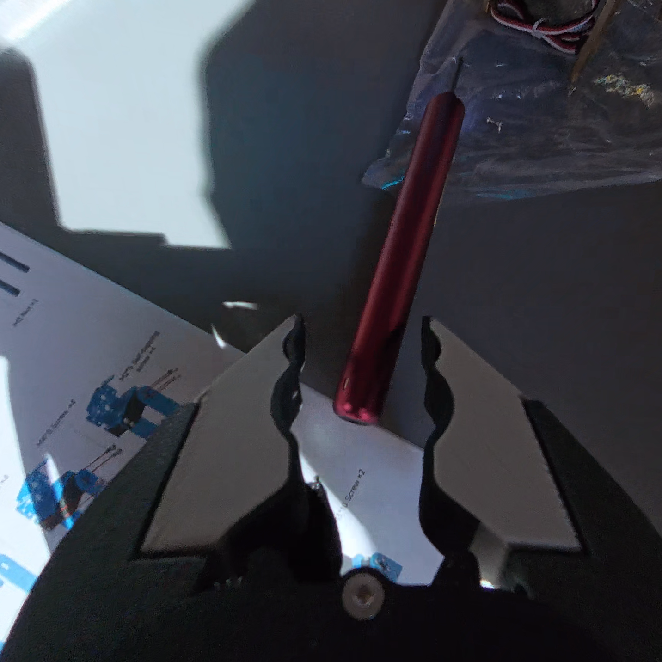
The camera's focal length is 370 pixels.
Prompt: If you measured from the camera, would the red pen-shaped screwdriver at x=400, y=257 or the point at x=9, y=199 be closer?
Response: the red pen-shaped screwdriver at x=400, y=257

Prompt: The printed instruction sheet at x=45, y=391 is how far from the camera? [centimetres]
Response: about 17.2 centimetres

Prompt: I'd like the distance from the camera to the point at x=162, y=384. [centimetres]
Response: about 16.8 centimetres

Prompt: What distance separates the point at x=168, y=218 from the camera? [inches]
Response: about 7.8 inches

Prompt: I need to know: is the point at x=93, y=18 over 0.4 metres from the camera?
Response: no

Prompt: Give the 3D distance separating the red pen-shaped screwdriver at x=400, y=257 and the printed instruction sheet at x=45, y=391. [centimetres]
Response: about 16.2 centimetres

